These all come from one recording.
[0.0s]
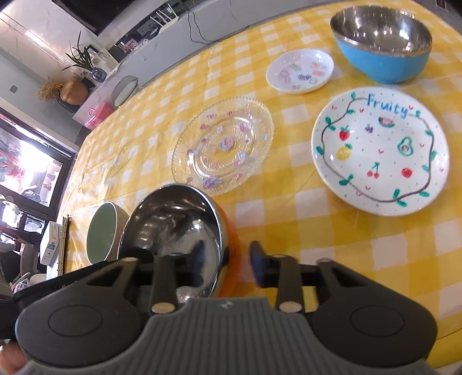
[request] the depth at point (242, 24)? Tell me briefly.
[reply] The camera is 121.1 cm from point (242, 24).
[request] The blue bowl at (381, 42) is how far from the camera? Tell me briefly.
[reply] That's 16.3 cm.
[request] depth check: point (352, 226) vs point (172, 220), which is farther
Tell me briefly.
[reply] Point (172, 220) is the more distant one.
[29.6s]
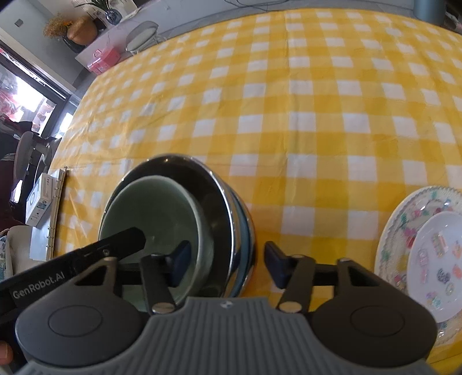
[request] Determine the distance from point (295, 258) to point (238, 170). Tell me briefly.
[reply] Straight line: 15.3 cm.
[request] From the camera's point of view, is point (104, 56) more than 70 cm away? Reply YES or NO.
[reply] YES
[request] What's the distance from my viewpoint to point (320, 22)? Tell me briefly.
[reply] I'd say 26.8 cm.
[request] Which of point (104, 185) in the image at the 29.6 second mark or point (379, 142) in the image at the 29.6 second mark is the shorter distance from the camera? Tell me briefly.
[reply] That's point (379, 142) in the image at the 29.6 second mark.
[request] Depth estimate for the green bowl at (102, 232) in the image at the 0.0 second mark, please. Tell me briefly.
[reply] About 30.0 cm from the camera.
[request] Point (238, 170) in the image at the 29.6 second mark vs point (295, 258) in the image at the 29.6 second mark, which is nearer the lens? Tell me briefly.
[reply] Closer: point (295, 258) in the image at the 29.6 second mark
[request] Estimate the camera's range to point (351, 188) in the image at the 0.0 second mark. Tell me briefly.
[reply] 16.6 cm or so.
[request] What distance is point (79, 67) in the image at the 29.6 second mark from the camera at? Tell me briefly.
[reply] Maybe 176.9 cm.
